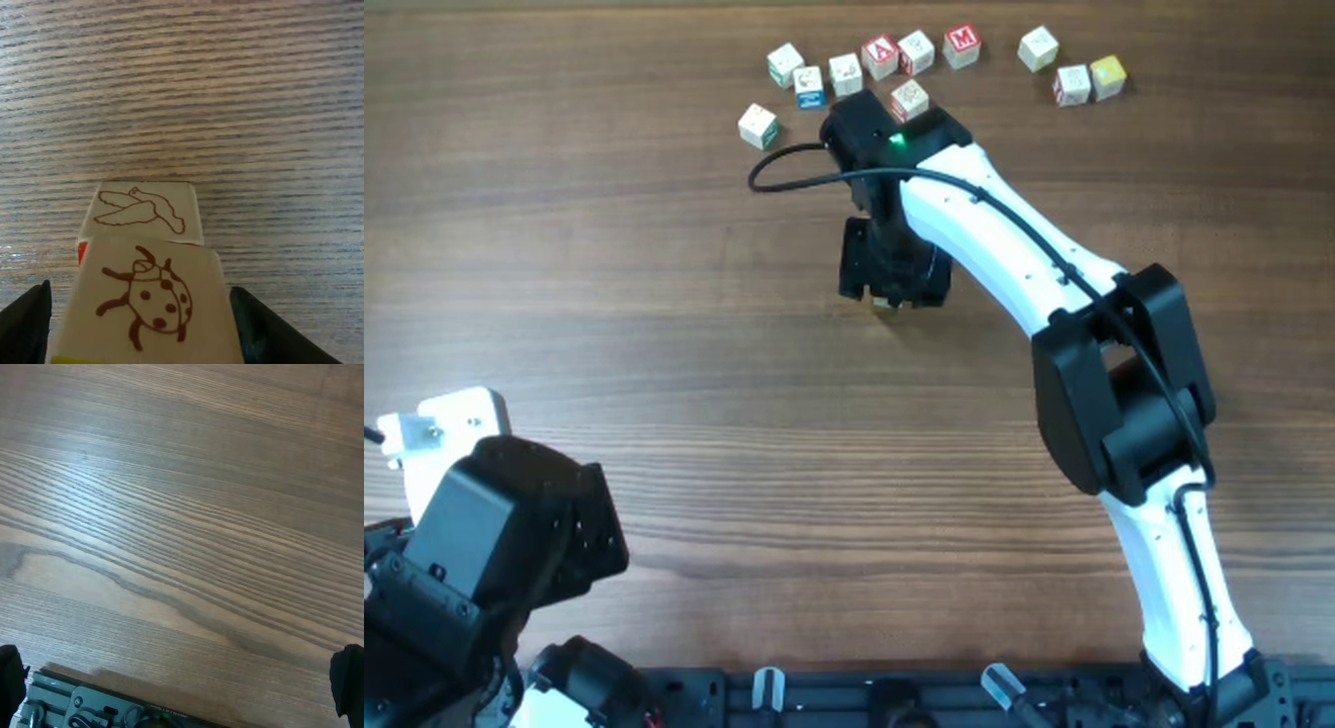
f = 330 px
The straight-line distance between the gripper tips and the ladybug drawing near (x=147, y=298) is 1.5 in.
